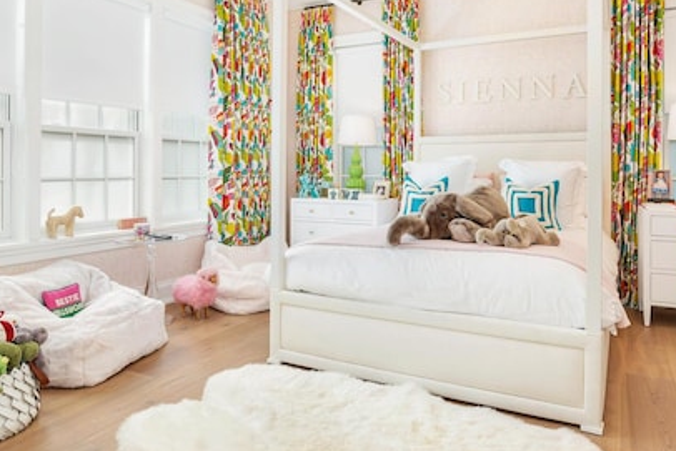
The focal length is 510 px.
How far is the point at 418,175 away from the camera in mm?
3693

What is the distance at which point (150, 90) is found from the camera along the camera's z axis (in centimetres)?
376

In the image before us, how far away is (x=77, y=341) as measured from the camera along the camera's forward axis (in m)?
2.49

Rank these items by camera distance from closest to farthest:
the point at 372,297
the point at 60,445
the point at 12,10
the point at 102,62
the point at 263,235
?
the point at 60,445 → the point at 372,297 → the point at 12,10 → the point at 102,62 → the point at 263,235

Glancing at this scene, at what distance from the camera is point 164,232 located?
3934mm

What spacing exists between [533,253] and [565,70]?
2.26 meters

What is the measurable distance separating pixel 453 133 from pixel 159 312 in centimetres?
263

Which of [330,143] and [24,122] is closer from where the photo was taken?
[24,122]

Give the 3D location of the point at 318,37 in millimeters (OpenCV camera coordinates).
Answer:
(-175, -1780, 4631)

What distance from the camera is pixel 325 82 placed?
4629 mm

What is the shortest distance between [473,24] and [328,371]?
9.97 ft

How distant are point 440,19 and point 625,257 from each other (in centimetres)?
240

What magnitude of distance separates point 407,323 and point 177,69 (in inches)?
111

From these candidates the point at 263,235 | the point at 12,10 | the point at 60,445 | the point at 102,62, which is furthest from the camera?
the point at 263,235

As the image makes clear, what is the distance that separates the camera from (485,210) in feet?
8.37

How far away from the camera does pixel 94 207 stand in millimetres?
3568

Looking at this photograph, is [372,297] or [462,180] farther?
[462,180]

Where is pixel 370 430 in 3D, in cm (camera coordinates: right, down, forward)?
(13, 75, 196)

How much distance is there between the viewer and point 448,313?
2207 millimetres

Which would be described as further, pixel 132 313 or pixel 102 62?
pixel 102 62

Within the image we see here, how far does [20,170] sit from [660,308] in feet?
14.1

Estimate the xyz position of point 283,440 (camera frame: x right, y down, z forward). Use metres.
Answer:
(-0.19, 0.75, 1.91)

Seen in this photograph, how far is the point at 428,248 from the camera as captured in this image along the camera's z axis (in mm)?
2287
